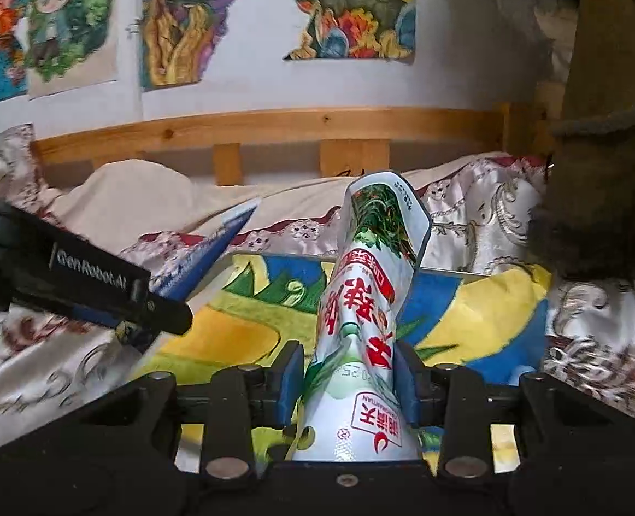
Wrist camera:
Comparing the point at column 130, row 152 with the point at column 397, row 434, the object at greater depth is the point at column 130, row 152.
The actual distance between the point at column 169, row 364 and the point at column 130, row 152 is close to 49.1 cm.
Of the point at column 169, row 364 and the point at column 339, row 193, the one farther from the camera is the point at column 339, row 193.
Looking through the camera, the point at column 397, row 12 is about 63.4 cm away.
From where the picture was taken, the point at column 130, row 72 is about 69.4 cm away.
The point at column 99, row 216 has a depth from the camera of 61.0 cm.
